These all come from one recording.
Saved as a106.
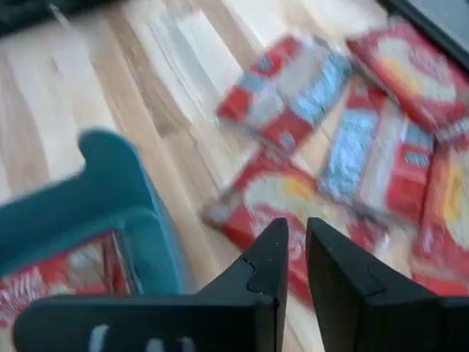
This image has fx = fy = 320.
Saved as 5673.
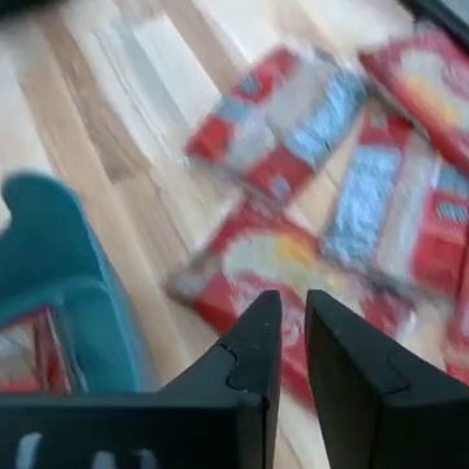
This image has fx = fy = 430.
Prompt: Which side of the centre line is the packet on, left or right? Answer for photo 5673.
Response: right

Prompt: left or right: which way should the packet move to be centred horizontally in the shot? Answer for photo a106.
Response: left

